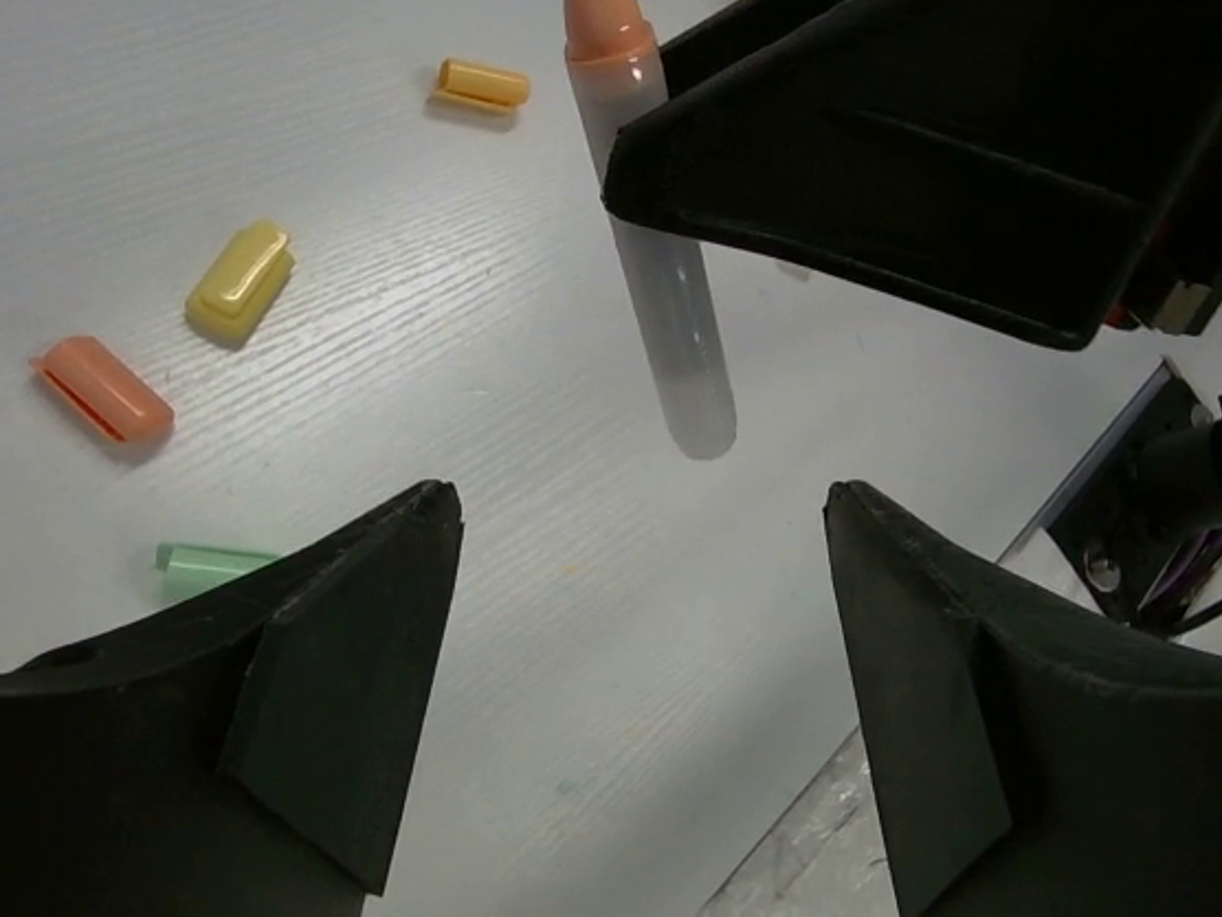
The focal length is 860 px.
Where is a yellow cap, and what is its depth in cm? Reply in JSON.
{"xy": [464, 82], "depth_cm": 38.8}
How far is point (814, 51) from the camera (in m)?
0.12
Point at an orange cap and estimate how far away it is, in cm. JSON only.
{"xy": [104, 390], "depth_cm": 28.4}
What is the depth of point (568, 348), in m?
0.39
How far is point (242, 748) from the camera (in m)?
0.08
